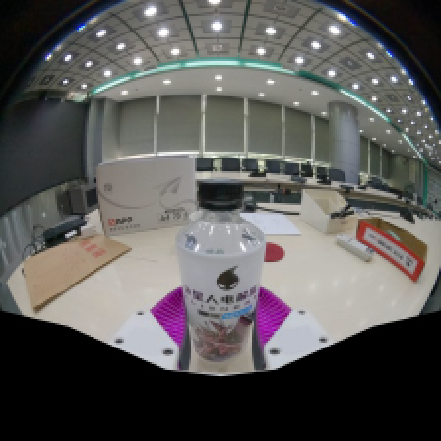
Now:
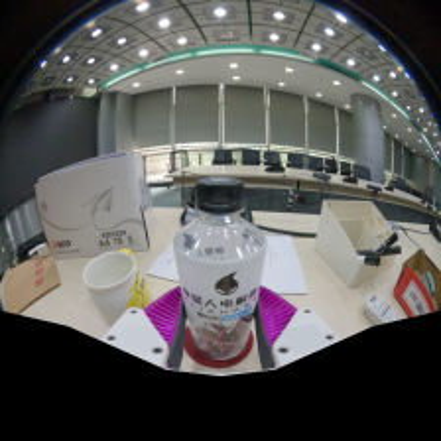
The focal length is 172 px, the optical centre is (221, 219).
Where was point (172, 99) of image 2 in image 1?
[156, 108]
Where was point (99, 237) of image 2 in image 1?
[162, 213]
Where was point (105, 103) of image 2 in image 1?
[93, 109]
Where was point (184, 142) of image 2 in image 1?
[166, 151]
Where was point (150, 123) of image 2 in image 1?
[134, 131]
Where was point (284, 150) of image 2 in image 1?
[261, 157]
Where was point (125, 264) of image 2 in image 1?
hidden
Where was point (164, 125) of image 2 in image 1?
[148, 133]
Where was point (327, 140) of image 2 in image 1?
[303, 147]
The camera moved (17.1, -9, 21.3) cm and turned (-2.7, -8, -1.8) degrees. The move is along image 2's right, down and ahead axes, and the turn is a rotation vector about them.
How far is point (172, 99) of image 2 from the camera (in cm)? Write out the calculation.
Same point in image 1: (156, 108)
Lens distortion: too large to triangulate
Depth ≈ 396.9 cm
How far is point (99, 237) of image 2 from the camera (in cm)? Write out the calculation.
Same point in image 1: (162, 213)
Lens distortion: too large to triangulate
Depth ≈ 31.8 cm
